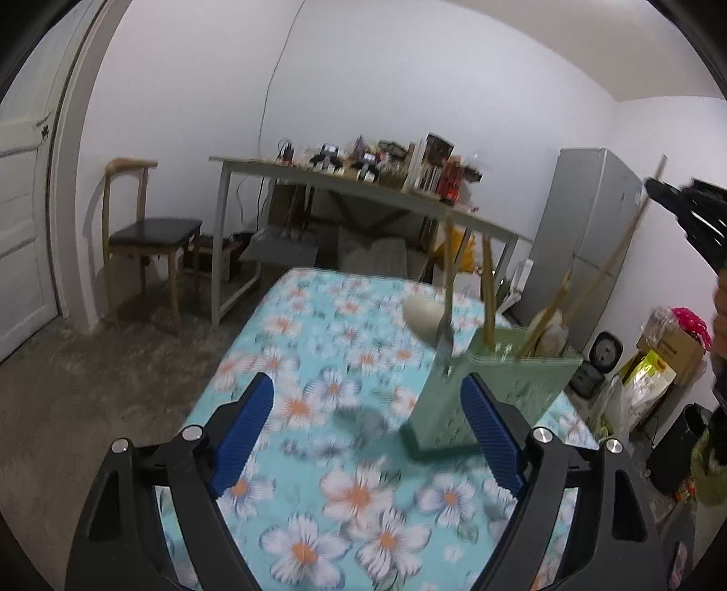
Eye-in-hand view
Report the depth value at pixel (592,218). 136.6 cm.
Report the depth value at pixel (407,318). 24.5 cm.
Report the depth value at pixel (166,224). 93.6 cm.
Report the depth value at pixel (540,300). 184.8 cm.
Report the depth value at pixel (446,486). 22.3 cm.
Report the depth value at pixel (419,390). 35.0 cm.
